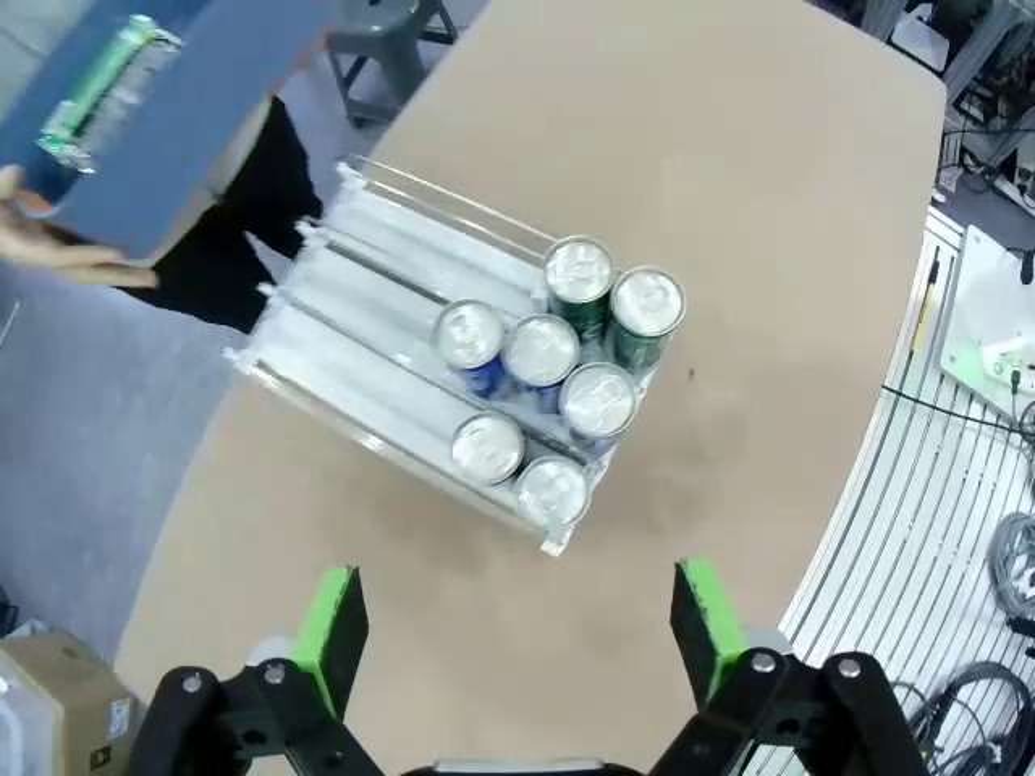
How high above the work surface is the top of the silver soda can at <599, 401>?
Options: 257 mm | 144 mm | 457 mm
144 mm

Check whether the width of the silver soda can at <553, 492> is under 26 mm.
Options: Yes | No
No

